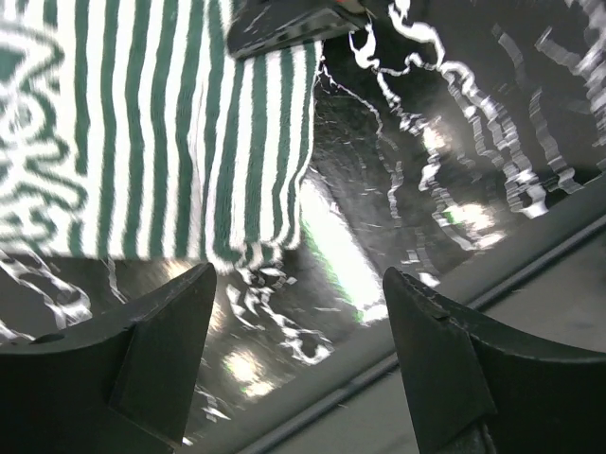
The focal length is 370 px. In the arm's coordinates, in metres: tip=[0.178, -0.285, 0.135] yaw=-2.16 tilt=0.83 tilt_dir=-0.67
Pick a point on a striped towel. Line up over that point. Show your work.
Striped towel: at (150, 146)
Spot straight below the gripper: (285, 249)
Gap right in the picture: about -0.091 m
Gap up in the picture: about 0.069 m
Picture right, in the arm's axes = (cos(yaw), sin(yaw)) = (cos(-2.16), sin(-2.16)) = (-0.556, -0.831)
Picture up, in the arm's axes = (-sin(yaw), cos(yaw)) = (0.831, -0.556)
Move = gap right * picture right + gap up * picture up = -0.091 * (-0.556, -0.831) + 0.069 * (0.831, -0.556) = (0.108, 0.037) m
Target = tip + move = (0.178, -0.285) + (0.108, 0.037) = (0.286, -0.248) m
Length of the move = sqrt(0.108^2 + 0.037^2) = 0.114 m
Lined up before the move (within 0.02 m)? 0.114 >= 0.02, so no
